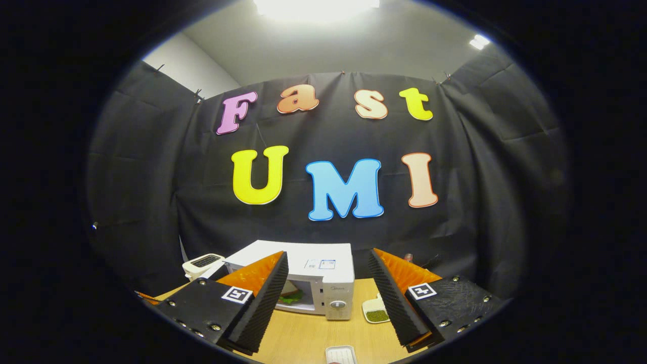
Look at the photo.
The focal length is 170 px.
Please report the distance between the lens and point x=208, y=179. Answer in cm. about 72.0 cm
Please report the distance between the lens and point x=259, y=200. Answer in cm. about 70.2 cm
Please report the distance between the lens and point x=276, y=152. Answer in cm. about 72.3 cm
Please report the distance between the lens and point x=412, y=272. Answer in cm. about 9.1 cm
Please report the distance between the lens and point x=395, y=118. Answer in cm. about 71.8 cm
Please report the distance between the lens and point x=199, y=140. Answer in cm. about 72.8 cm
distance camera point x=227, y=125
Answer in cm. about 75.1 cm
